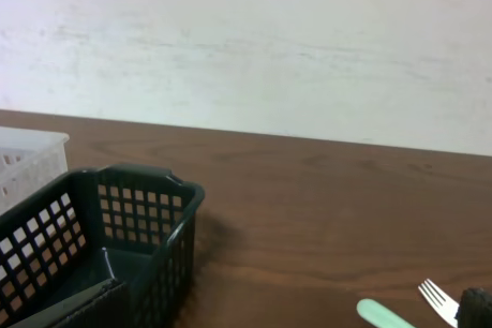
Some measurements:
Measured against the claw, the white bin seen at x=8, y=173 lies left.
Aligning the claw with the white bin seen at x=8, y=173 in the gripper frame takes 24.2 cm to the left and 4.2 cm down.
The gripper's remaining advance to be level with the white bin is 19.6 cm.
